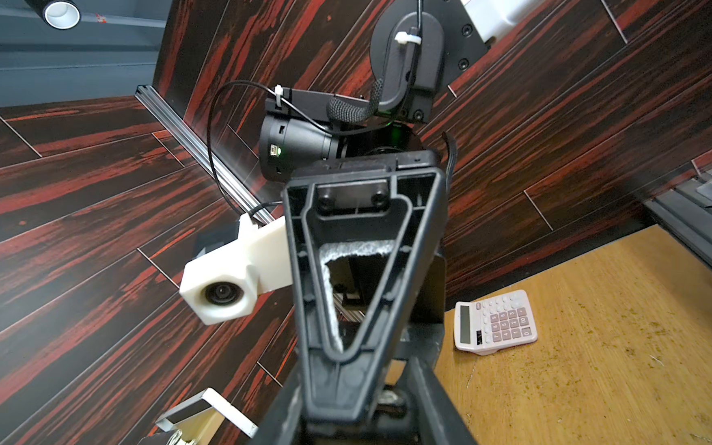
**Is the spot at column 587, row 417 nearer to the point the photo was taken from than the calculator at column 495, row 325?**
Yes.

